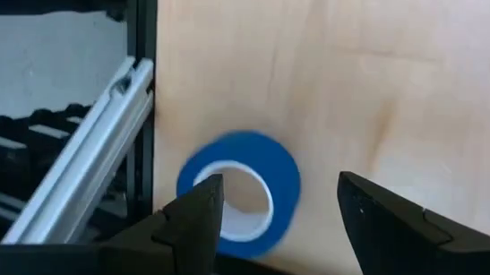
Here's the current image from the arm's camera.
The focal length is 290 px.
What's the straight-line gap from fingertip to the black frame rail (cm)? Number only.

12.1

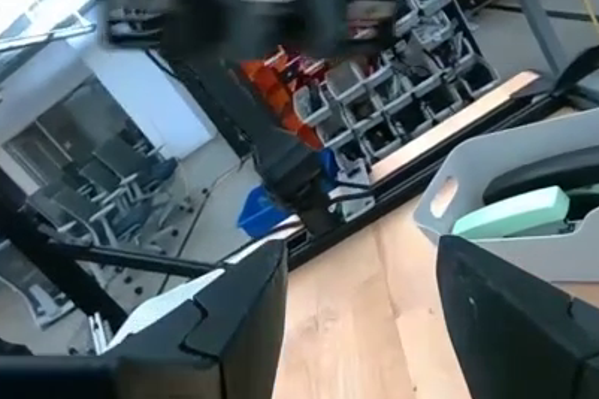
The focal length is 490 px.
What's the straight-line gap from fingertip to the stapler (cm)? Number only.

36.3

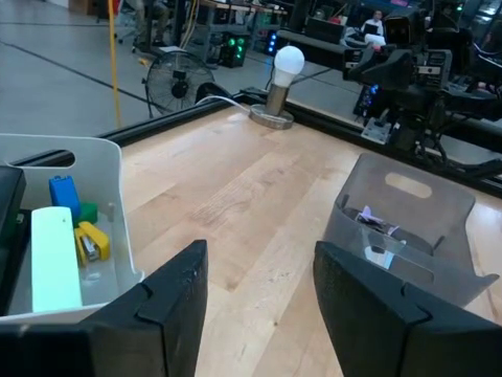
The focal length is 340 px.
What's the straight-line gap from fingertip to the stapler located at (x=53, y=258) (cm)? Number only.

17.3

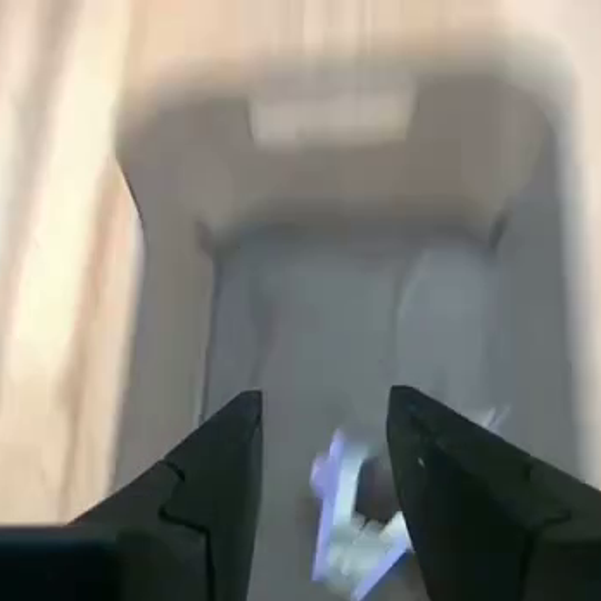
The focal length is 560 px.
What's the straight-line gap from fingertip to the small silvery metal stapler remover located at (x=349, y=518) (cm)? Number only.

11.0

